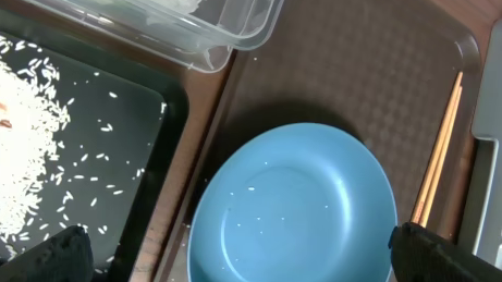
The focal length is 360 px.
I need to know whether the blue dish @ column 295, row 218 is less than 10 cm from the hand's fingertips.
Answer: no
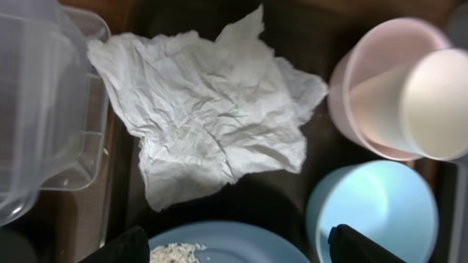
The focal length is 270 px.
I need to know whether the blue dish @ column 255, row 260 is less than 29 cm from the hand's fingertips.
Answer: yes
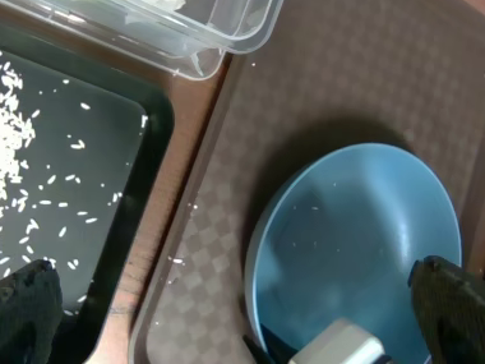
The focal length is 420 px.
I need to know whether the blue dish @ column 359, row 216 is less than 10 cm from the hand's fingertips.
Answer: no
